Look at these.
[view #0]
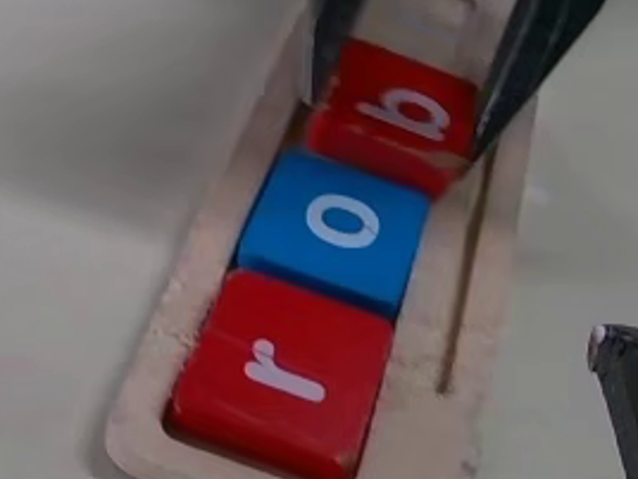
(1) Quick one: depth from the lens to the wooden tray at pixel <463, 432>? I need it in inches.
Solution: 6.5
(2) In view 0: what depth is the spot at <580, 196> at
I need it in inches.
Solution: 8.5
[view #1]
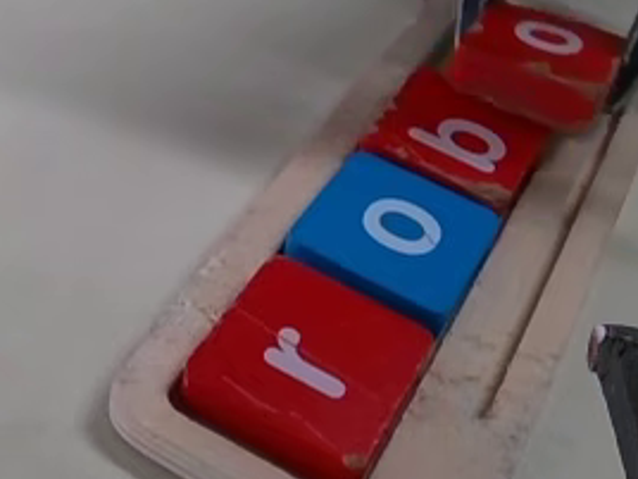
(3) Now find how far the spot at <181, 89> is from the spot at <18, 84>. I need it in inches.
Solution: 1.4
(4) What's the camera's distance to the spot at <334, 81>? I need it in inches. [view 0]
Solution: 8.0
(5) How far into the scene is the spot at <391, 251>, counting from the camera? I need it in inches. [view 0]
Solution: 7.2
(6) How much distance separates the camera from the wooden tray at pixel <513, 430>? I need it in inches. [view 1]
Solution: 6.2
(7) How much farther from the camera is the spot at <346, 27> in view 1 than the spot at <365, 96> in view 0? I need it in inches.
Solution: 1.4
